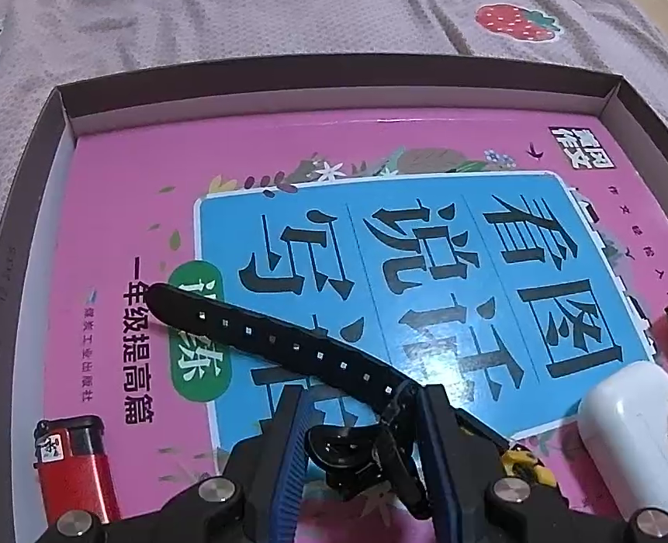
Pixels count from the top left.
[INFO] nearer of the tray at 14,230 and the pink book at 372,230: The tray.
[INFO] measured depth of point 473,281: 17.1 centimeters.
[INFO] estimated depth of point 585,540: 6.3 centimeters.
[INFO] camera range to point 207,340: 15.0 centimeters.
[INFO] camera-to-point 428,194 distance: 19.3 centimeters.
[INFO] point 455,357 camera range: 15.4 centimeters.
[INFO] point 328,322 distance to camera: 15.8 centimeters.
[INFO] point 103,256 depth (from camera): 16.3 centimeters.
